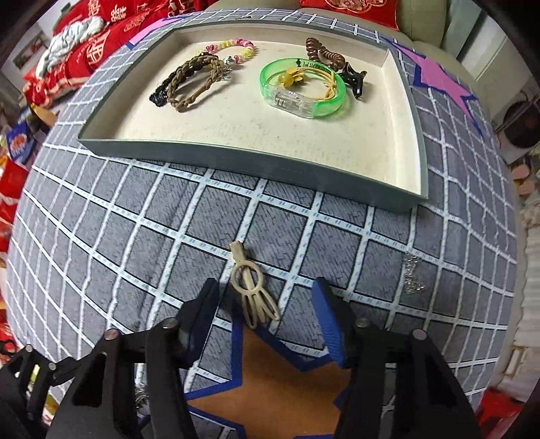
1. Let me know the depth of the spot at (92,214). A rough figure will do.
approx. 14 cm
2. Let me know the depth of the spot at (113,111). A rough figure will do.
approx. 15 cm
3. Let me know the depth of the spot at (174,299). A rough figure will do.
approx. 12 cm
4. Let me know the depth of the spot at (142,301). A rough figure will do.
approx. 12 cm
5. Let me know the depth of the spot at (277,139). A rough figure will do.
approx. 14 cm
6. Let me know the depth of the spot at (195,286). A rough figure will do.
approx. 13 cm
